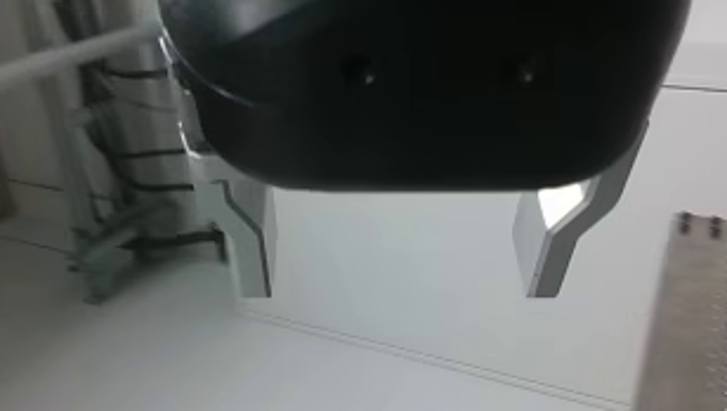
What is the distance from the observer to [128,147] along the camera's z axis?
2.021 m

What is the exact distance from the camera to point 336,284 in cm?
170.5

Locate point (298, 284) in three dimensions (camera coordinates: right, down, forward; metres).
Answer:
(-0.161, 0.196, 1.761)

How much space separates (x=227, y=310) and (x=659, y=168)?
1.155 meters

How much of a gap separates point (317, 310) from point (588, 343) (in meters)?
0.647

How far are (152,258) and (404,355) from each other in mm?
938

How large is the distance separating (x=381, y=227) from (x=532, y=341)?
403 millimetres

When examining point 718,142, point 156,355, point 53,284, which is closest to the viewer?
point 718,142

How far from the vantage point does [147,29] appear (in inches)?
73.83

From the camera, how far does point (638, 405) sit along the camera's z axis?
1.734ft

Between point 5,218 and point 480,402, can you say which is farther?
point 5,218

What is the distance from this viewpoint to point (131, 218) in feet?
6.651

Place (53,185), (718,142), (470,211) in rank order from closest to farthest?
(718,142)
(470,211)
(53,185)

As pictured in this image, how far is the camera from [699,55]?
1184mm

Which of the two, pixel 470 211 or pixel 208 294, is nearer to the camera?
pixel 470 211

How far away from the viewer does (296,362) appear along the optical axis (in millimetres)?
1700

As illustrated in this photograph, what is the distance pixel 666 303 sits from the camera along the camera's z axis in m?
0.654

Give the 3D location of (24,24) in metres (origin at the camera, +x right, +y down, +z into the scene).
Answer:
(-0.812, -0.432, 1.732)

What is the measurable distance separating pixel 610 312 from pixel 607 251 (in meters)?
0.137

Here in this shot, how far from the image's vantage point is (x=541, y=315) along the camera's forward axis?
1.486 meters

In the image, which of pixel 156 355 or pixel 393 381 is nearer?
pixel 393 381

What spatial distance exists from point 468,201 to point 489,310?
25.3cm

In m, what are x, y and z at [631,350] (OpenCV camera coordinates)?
(0.533, 0.290, 1.432)
